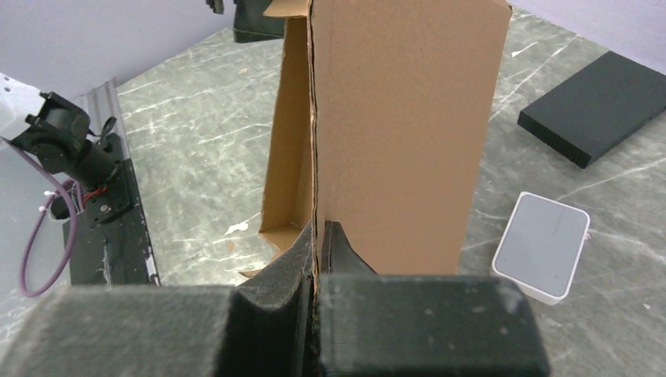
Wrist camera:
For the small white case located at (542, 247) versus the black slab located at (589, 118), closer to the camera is the small white case.
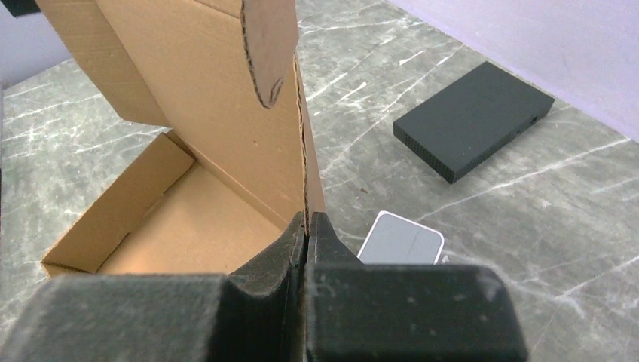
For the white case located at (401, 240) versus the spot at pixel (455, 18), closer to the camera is the white case located at (401, 240).
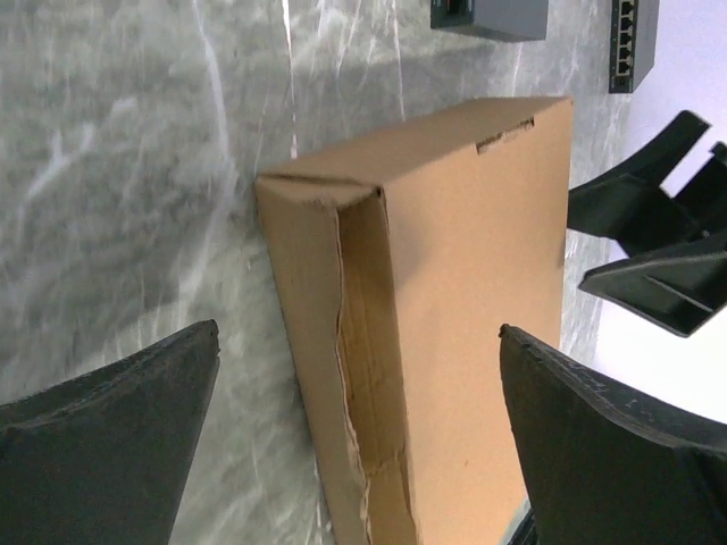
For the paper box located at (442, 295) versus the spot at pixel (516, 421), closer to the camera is the spot at pixel (516, 421).
